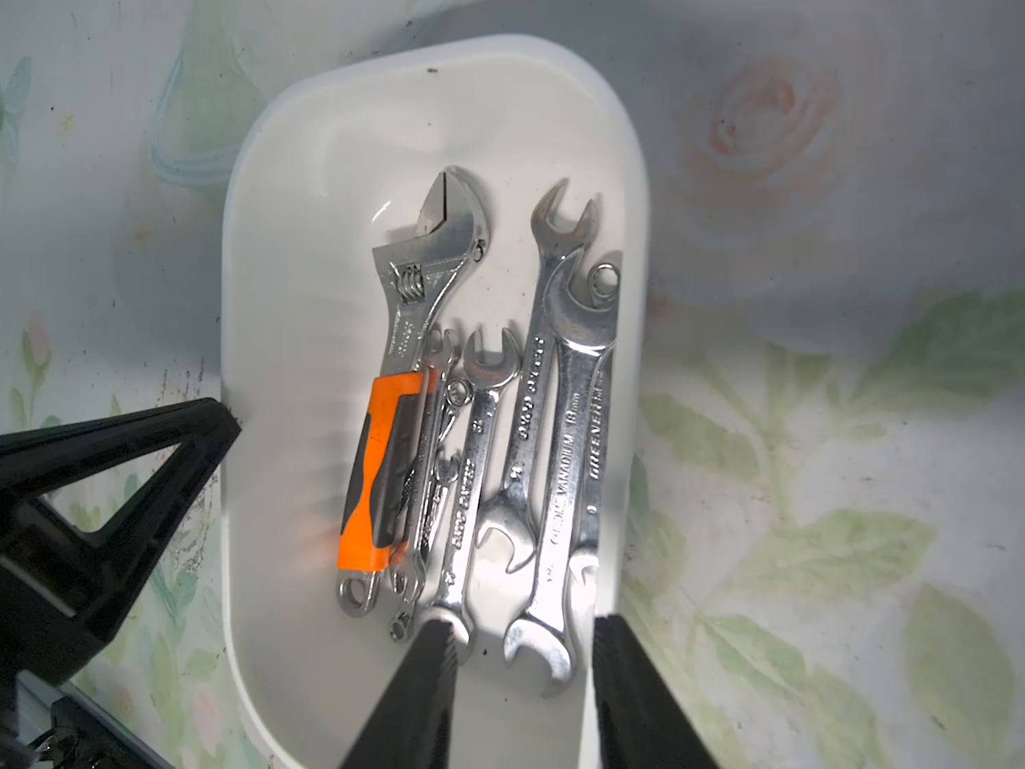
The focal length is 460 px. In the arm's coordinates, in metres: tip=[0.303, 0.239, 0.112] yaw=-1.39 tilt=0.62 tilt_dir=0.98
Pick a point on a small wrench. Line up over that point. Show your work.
Small wrench: at (488, 378)
Going straight down, the gripper lands at: (625, 492)
Offset right in the picture ~ -0.058 m
Offset up in the picture ~ 0.041 m
Picture right, in the arm's axes = (cos(yaw), sin(yaw)) = (cos(-1.39), sin(-1.39)) = (0.180, -0.984)
Picture up, in the arm's axes = (-sin(yaw), cos(yaw)) = (0.984, 0.180)
Move = offset right * picture right + offset up * picture up = -0.058 * (0.180, -0.984) + 0.041 * (0.984, 0.180) = (0.030, 0.064) m
Target = tip + move = (0.303, 0.239) + (0.030, 0.064) = (0.333, 0.303) m
Length of the move = sqrt(0.030**2 + 0.064**2) = 0.071 m
Lined up before the move (within 0.02 m)? 0.071 >= 0.02, so no
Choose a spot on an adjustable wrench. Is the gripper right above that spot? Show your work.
Adjustable wrench: at (424, 263)
Going straight down, the gripper lands at: (625, 492)
Offset right in the picture ~ -0.091 m
Offset up in the picture ~ 0.089 m
Picture right, in the arm's axes = (cos(yaw), sin(yaw)) = (cos(-1.39), sin(-1.39)) = (0.180, -0.984)
Picture up, in the arm's axes = (-sin(yaw), cos(yaw)) = (0.984, 0.180)
Move = offset right * picture right + offset up * picture up = -0.091 * (0.180, -0.984) + 0.089 * (0.984, 0.180) = (0.071, 0.106) m
Target = tip + move = (0.303, 0.239) + (0.071, 0.106) = (0.374, 0.345) m
Length of the move = sqrt(0.071**2 + 0.106**2) = 0.128 m
Lined up (within 0.02 m)? 0.128 >= 0.02, so no
